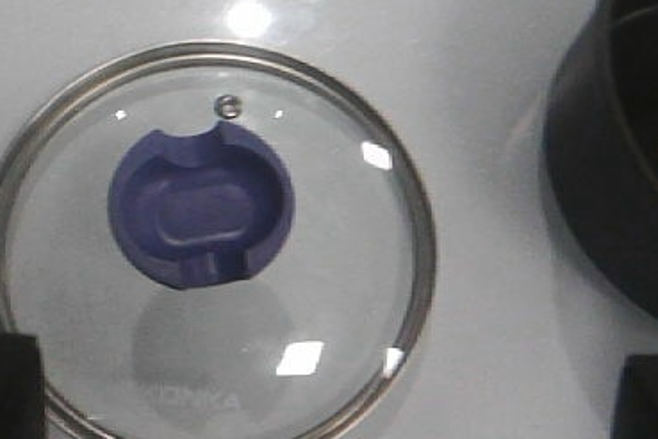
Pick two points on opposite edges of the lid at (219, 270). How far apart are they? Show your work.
Real size ≈ 17.7 cm
Edge pixels: (86, 76), (334, 438)
Size in the image = √((334 − 86)² + (438 − 76)²) = 439 px
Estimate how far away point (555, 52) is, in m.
0.39
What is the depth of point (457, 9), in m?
0.39
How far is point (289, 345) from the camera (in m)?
0.33
